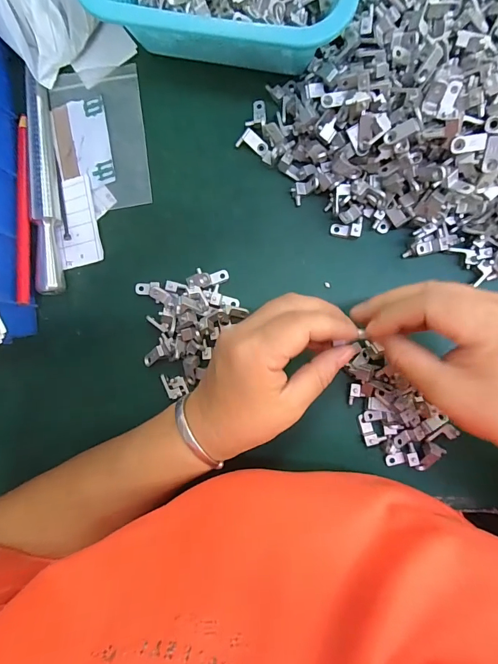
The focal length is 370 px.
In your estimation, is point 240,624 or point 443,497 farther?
point 443,497

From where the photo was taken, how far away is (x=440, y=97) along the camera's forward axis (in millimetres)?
246

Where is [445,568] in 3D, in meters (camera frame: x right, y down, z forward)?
(0.103, 0.124, 0.192)

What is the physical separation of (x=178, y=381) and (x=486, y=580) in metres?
0.23

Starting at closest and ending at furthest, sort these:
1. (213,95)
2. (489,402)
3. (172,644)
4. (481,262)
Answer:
1. (172,644)
2. (489,402)
3. (481,262)
4. (213,95)

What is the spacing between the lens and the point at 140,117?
31.7 cm

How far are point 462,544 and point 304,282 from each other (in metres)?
0.20

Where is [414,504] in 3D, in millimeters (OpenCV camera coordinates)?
(112, 116, 247)

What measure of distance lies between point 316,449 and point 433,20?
330 millimetres

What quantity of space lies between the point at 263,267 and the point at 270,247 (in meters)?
0.02

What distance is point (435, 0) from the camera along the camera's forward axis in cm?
26.5

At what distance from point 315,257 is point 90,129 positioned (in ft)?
0.73

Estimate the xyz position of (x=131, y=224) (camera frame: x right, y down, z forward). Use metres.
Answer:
(-0.102, -0.092, 0.318)

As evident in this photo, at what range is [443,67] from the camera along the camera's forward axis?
257 millimetres

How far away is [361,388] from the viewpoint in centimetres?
28.8

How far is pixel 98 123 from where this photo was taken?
1.034 ft

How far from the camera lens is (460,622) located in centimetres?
17.0

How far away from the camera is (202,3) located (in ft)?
0.84

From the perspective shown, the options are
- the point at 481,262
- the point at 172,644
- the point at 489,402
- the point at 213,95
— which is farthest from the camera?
the point at 213,95

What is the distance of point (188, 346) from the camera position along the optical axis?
0.979 feet

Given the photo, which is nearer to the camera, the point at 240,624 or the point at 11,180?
the point at 240,624

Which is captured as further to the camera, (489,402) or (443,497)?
(443,497)

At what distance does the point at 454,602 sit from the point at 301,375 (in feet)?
0.44
